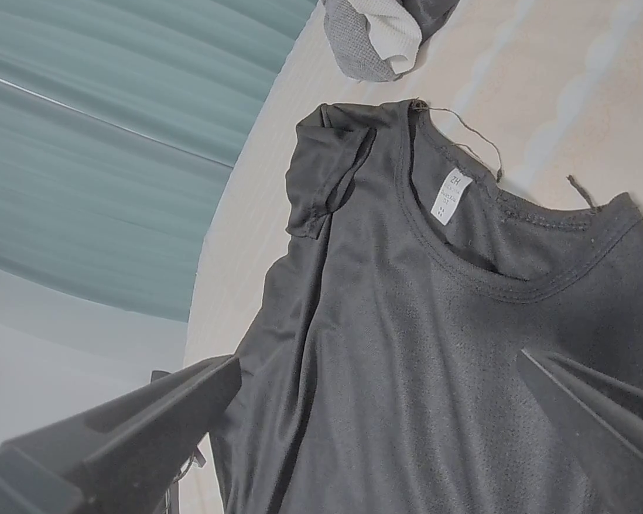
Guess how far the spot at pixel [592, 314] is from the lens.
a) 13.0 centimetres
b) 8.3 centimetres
b
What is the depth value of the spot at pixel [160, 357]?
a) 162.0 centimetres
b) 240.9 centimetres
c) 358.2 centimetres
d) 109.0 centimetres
b
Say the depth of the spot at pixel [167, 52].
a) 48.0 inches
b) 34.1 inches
a
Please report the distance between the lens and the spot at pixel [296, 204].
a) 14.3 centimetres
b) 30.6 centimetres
b
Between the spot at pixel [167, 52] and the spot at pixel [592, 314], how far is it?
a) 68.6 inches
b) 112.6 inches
a
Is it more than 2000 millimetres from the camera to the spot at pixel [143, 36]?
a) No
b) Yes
a
